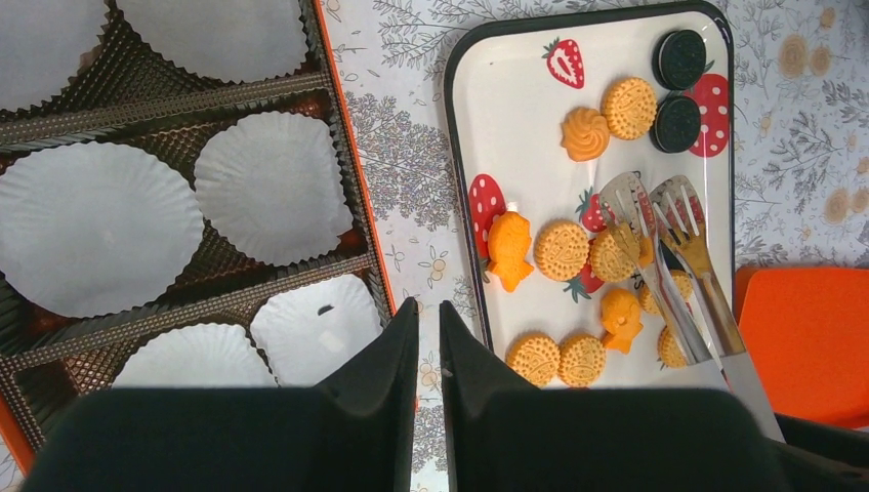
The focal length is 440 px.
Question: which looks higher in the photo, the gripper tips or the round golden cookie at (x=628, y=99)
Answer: the round golden cookie at (x=628, y=99)

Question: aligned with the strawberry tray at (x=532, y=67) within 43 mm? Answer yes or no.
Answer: no

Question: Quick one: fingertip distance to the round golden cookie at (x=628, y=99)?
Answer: 287 mm

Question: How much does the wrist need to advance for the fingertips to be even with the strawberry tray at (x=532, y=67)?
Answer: 234 mm

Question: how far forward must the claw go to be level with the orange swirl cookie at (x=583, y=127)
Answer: 209 mm

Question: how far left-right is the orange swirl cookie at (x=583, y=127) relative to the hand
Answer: right: 115 mm

